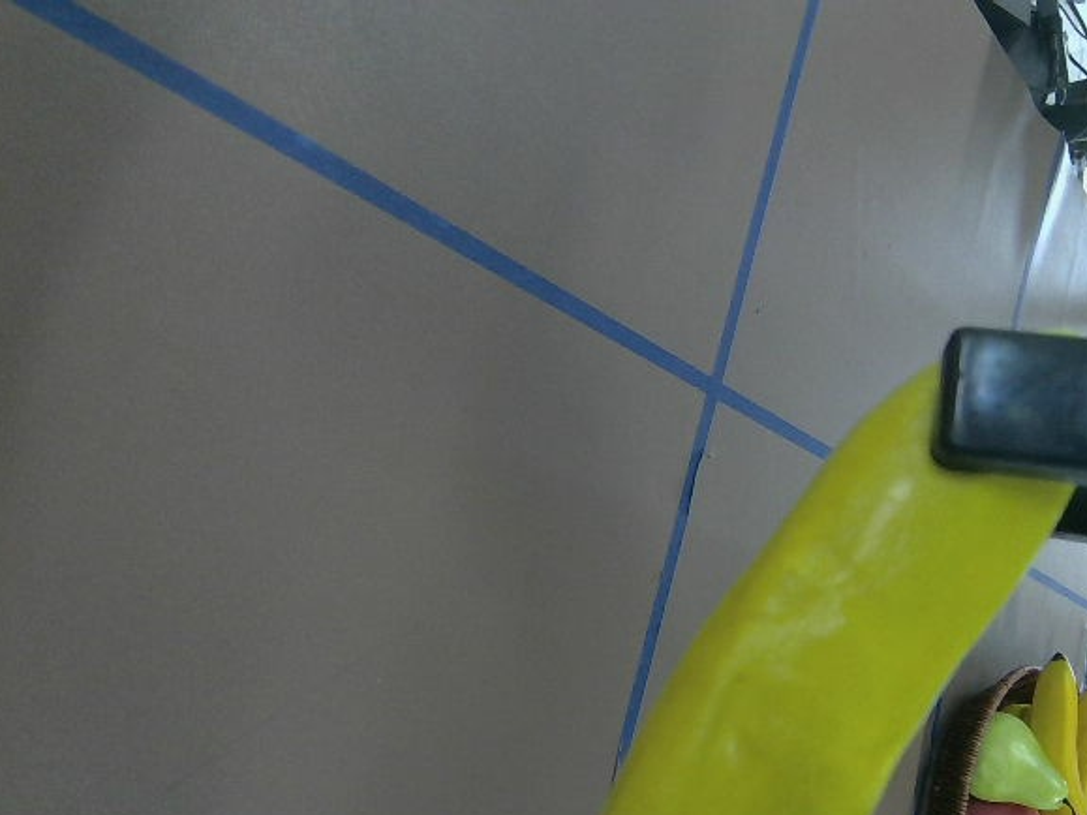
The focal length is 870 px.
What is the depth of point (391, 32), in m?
0.345
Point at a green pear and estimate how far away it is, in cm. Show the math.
Location: (1014, 770)
Edge pixels: (981, 752), (1061, 775)
Apparent size = sqrt((1061 - 981)**2 + (775 - 752)**2) = 83 px
True size ~ 6.8 cm
Distance from the camera = focal length * true size / apparent size = 870 * 6.8 / 83 = 71.3 cm
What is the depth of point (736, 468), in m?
0.527
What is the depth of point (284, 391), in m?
0.327
